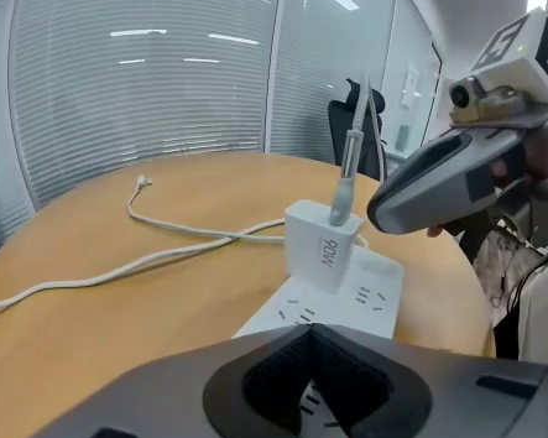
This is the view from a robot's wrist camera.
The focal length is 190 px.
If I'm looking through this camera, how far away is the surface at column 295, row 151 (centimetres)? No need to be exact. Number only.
110

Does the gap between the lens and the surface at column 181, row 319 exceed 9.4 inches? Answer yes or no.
no

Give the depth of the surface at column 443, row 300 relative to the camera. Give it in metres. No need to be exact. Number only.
0.14

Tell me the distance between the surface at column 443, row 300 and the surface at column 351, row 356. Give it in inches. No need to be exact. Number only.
6

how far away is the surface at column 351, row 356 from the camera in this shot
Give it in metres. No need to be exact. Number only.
0.06

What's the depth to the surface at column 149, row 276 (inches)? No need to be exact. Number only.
7

